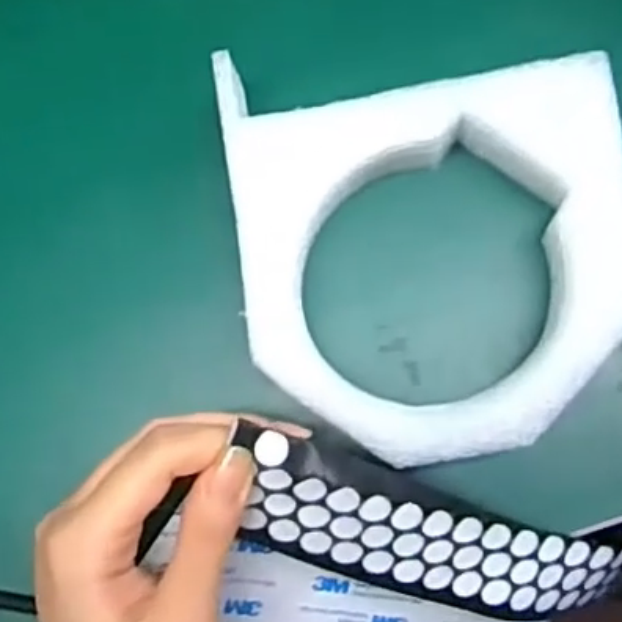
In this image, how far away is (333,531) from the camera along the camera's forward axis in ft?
0.882

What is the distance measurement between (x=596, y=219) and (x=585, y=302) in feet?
0.086

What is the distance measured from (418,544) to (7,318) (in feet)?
0.560

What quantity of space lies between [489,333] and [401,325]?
3.1 cm

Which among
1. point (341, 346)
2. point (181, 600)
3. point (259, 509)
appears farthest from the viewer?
point (341, 346)

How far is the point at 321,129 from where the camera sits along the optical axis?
284 millimetres

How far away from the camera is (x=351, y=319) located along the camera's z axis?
0.312m

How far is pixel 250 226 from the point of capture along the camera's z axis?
284mm

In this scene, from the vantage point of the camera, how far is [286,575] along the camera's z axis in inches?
11.40

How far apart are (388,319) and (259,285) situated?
54mm

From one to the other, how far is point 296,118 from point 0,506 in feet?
0.564

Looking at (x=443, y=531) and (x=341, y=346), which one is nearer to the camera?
(x=443, y=531)

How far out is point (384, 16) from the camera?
0.365m

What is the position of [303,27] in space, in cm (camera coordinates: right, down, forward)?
(-0.3, -11.4, 36.2)

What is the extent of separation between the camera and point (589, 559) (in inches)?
11.49

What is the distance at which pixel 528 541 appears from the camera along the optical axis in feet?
0.927

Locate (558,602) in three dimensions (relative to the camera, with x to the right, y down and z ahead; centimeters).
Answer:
(8.4, 10.0, 30.2)

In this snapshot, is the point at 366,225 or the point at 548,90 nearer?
the point at 548,90

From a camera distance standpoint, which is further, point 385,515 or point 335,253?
point 335,253

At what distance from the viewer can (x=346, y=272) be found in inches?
12.33

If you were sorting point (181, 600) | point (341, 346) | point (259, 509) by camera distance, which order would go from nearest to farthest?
1. point (181, 600)
2. point (259, 509)
3. point (341, 346)

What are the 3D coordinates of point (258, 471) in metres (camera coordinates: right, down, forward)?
(-0.015, 0.047, 0.254)

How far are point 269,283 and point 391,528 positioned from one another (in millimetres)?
85
